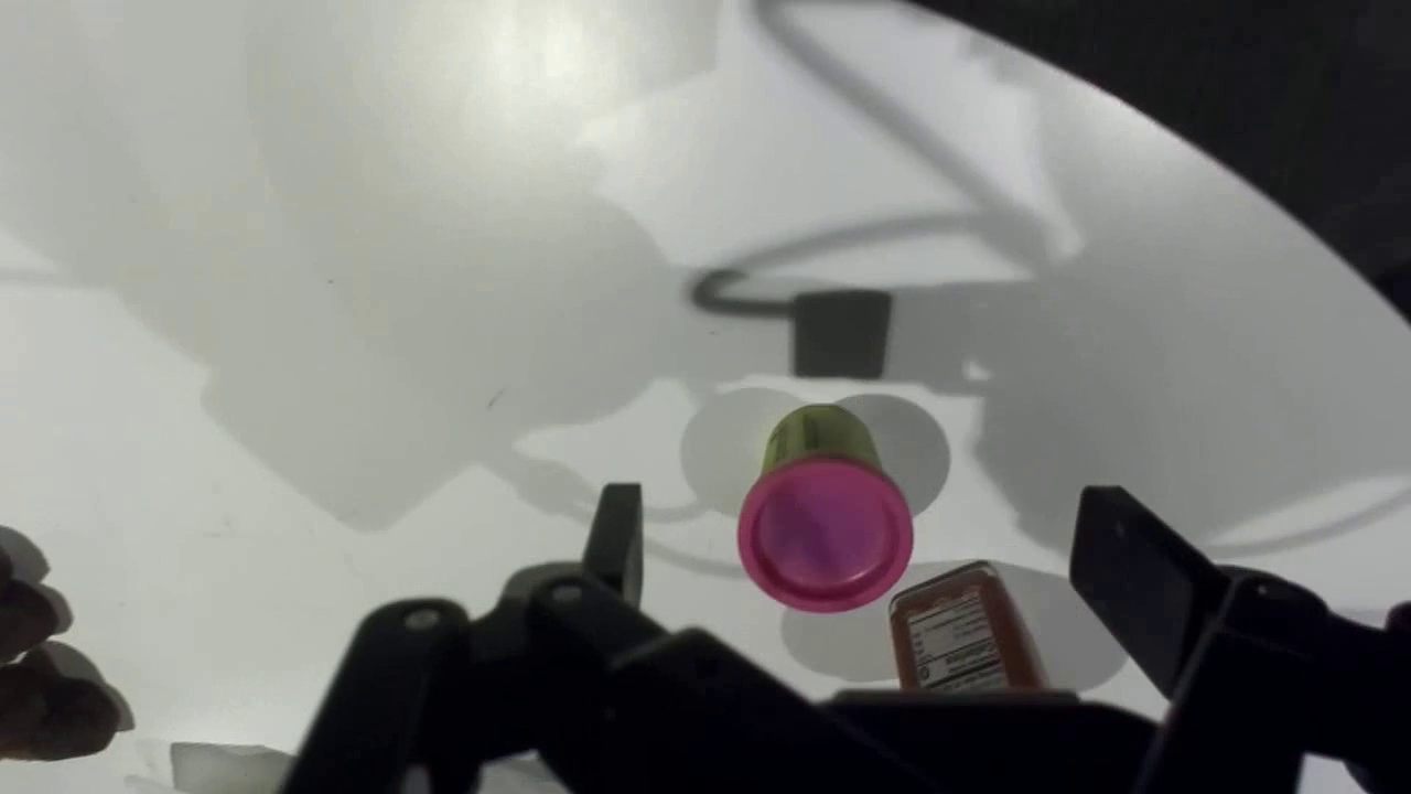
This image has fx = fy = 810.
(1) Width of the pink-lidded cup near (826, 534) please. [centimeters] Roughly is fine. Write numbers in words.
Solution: Five centimetres.
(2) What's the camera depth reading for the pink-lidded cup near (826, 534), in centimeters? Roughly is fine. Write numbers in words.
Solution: Twenty-four centimetres.
